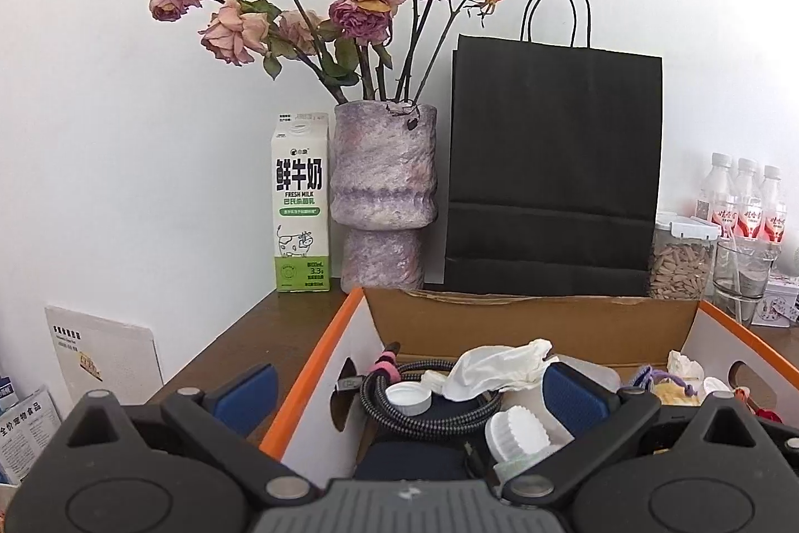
(1) Suppose a robot must pull the cardboard box near [623, 334], not push it, so it lines up with the image centre. Which side of the cardboard box near [623, 334] should the gripper hold, right or left?
Solution: left
(2) Which half of the picture (right or left) would you mask so that the part of the cardboard box near [623, 334] disappears?
Solution: right
